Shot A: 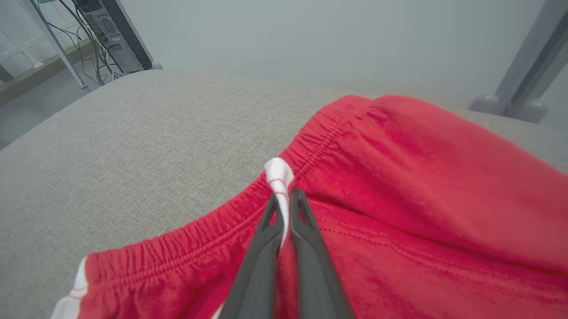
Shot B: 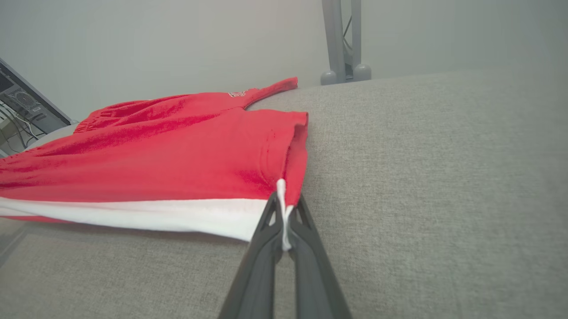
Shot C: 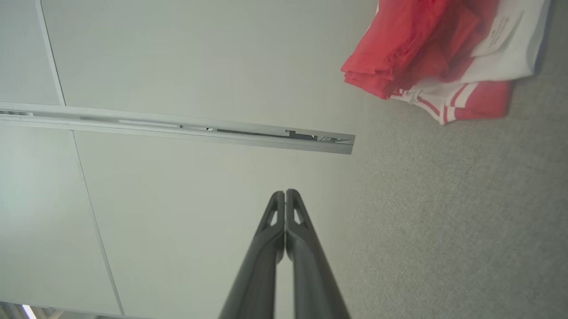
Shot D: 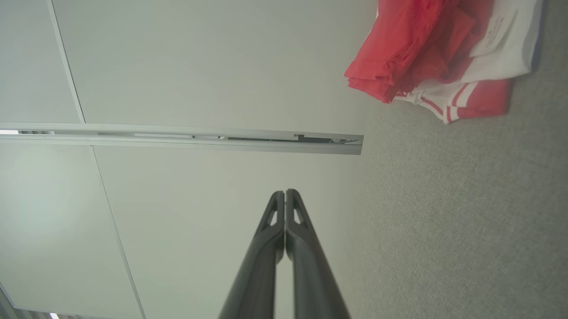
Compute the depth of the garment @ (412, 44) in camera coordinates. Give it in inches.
7.2
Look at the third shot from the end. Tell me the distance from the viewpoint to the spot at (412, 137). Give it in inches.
6.8
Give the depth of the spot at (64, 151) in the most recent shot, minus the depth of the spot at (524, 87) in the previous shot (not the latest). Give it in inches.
24.9
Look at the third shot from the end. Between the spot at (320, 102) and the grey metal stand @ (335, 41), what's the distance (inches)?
12.3
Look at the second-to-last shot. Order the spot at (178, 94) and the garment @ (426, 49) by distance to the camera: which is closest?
garment @ (426, 49)
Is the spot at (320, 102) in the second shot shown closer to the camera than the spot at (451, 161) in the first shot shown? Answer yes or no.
no
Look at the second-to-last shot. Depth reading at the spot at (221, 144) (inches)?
30.1
